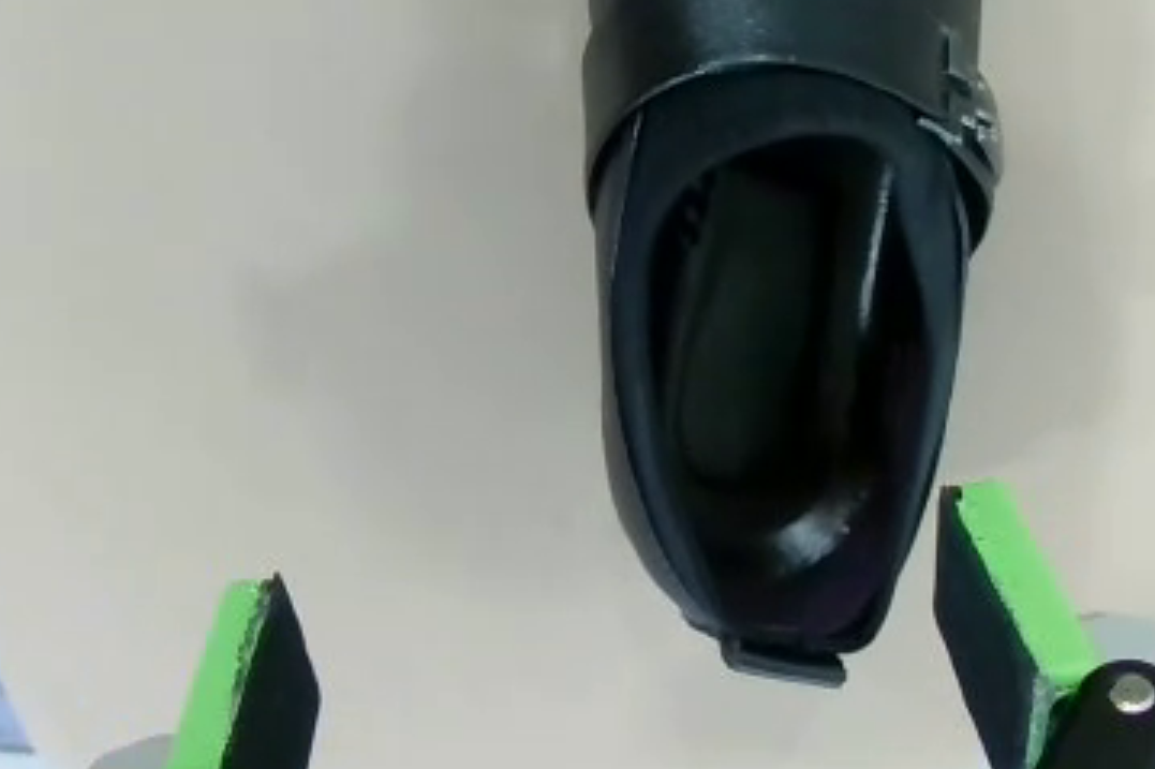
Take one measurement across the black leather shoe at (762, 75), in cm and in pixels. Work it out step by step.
True size ≈ 7.2 cm
Edge pixels: (585, 81), (974, 69)
Size in pixels = √((974 − 585)² + (81 − 69)²) = 389 px
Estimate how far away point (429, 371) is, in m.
0.30
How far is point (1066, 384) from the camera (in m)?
0.29
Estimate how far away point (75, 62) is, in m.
0.28
